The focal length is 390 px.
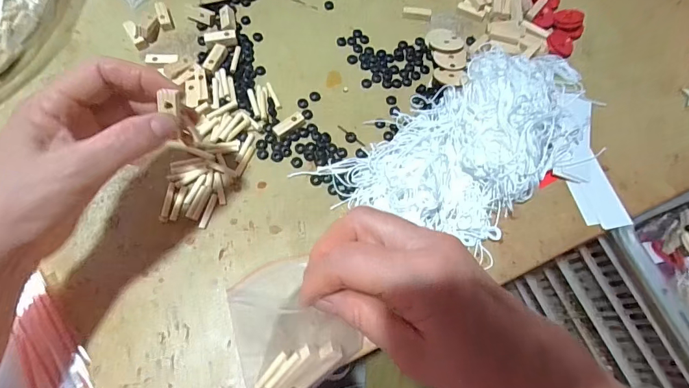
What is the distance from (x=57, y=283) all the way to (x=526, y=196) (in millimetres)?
385

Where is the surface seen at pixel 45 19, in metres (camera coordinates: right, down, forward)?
(-0.301, -0.176, 0.392)

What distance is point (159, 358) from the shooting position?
0.286 meters

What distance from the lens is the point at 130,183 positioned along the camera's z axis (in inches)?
13.17

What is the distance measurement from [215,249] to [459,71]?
0.277 m

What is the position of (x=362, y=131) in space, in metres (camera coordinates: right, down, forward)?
(0.017, -0.059, 0.364)

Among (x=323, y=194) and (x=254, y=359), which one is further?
(x=323, y=194)

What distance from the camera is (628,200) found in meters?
0.341

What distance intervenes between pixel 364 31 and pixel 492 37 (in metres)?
0.131

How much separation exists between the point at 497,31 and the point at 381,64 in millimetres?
124

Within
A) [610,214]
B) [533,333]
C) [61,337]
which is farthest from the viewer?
[610,214]

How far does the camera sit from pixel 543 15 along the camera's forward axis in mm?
411

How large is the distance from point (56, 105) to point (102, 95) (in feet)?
0.081

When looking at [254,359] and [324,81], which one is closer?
[254,359]

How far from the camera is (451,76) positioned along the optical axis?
37.1 cm

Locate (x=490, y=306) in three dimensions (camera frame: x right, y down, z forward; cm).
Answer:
(6.6, 5.1, 17.5)

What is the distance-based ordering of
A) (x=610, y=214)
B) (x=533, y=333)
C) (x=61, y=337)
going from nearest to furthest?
1. (x=533, y=333)
2. (x=61, y=337)
3. (x=610, y=214)

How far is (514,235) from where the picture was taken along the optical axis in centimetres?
32.8

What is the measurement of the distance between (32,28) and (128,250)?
0.839 feet

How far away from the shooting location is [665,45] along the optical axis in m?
0.399

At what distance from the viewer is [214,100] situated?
36.0 centimetres

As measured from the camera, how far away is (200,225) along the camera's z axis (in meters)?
0.323

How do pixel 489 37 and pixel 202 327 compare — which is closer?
pixel 202 327
